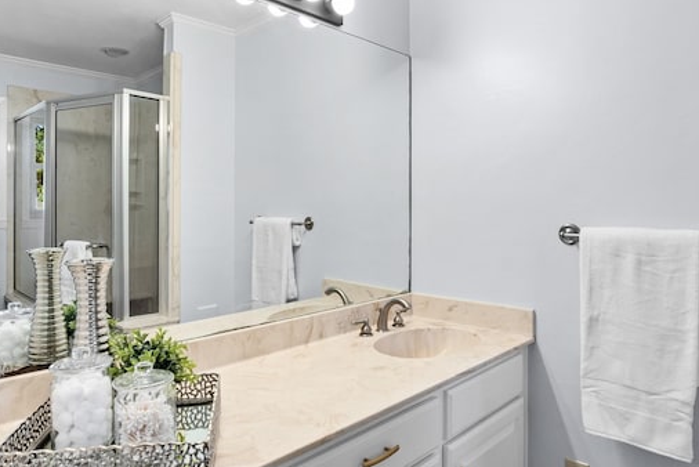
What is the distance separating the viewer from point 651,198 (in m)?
1.56

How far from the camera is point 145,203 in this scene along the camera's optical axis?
1.35 meters

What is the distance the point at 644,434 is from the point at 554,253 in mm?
587

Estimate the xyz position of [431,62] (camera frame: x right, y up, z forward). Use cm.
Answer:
(33, 69, 205)

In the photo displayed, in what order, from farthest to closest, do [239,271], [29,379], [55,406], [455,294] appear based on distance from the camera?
[455,294] → [239,271] → [29,379] → [55,406]

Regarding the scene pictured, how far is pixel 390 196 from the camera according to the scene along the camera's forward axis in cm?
210

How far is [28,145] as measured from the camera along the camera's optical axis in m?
1.11

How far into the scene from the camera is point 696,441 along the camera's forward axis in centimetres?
152

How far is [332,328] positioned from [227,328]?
445 millimetres

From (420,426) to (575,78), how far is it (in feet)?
3.97

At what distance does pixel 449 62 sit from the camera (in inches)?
78.7

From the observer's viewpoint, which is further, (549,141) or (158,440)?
(549,141)

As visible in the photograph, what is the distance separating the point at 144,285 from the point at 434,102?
1.32 meters

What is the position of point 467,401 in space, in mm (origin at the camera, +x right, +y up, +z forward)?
(340, -484, 1494)

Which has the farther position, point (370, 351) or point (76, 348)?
point (370, 351)

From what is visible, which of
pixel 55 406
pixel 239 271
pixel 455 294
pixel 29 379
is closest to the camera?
pixel 55 406

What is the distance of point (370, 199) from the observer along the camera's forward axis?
2045mm

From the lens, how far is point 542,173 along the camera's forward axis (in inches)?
70.1

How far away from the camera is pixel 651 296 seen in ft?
4.86

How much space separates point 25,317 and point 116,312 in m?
0.22

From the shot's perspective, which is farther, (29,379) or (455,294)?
(455,294)

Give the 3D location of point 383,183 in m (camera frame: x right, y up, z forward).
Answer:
(0.14, 0.21, 2.07)

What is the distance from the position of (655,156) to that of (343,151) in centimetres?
102
